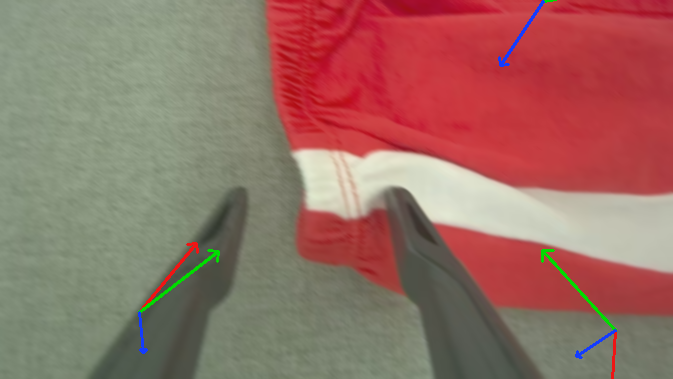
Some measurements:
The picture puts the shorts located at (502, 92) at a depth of 128 mm.
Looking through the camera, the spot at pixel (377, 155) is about 115 mm away.
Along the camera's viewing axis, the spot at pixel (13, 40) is 129 mm out.
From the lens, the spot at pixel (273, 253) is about 123 mm away.
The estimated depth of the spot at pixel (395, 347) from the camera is 123 mm.
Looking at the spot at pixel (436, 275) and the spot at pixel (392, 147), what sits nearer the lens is the spot at pixel (436, 275).
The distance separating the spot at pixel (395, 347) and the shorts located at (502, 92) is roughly 98 mm.
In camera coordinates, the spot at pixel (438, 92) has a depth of 127 mm.
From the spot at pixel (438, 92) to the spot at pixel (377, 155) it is 36 mm.
